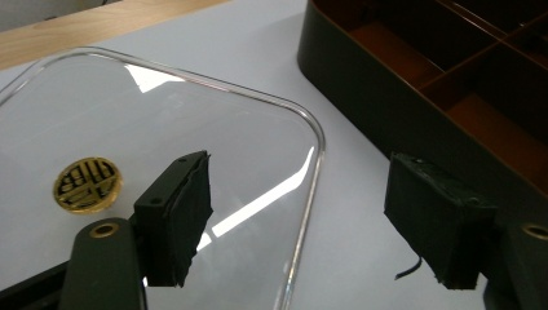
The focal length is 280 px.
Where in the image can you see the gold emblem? (87, 185)
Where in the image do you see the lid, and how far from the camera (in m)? (195, 109), 0.230 m
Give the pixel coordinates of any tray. (389, 97)
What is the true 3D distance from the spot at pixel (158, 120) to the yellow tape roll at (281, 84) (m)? Yellow tape roll not found.
